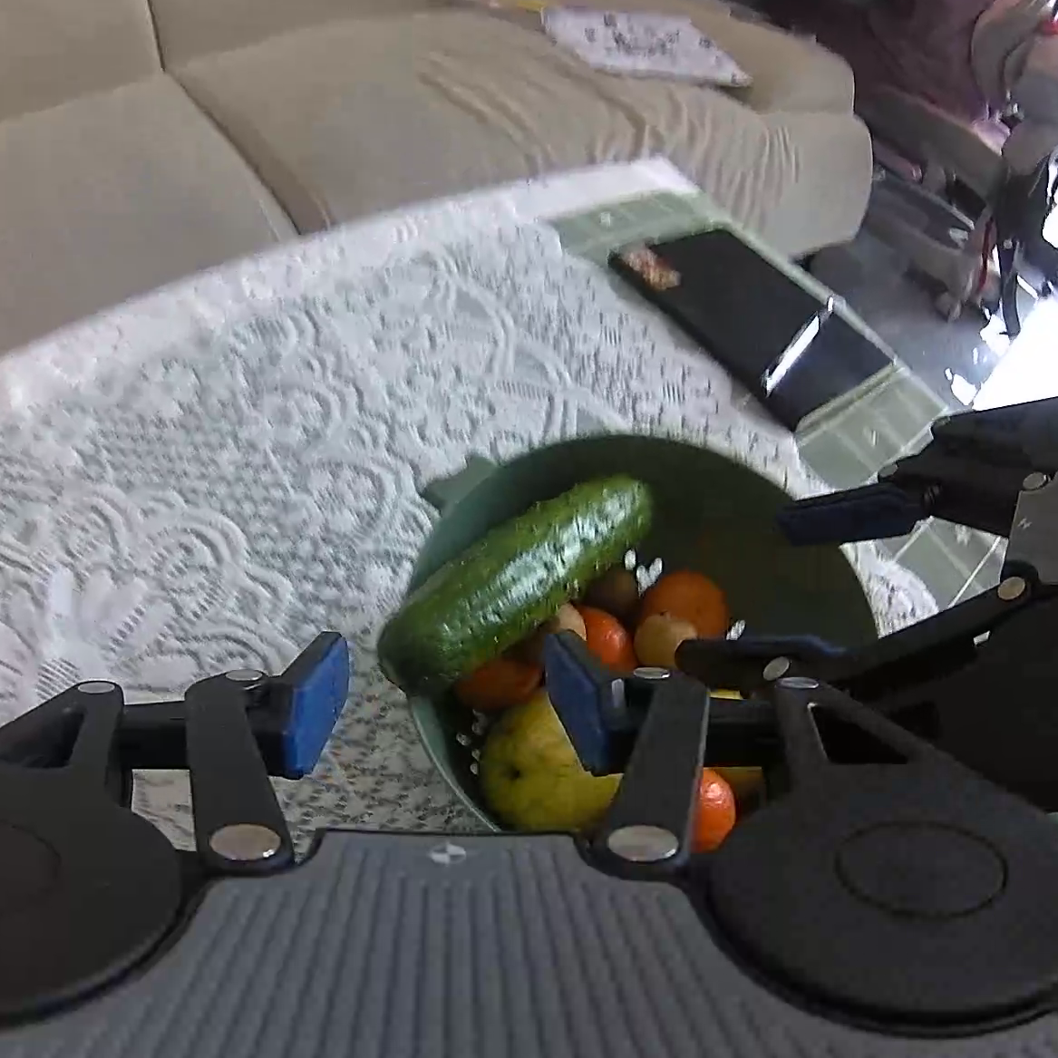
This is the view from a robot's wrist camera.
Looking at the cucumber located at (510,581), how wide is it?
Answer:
About 3.6 cm
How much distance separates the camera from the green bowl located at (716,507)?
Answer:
About 30.2 cm
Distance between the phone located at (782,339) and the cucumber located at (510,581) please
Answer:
About 34.4 cm
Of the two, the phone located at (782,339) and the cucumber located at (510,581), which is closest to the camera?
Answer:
The cucumber
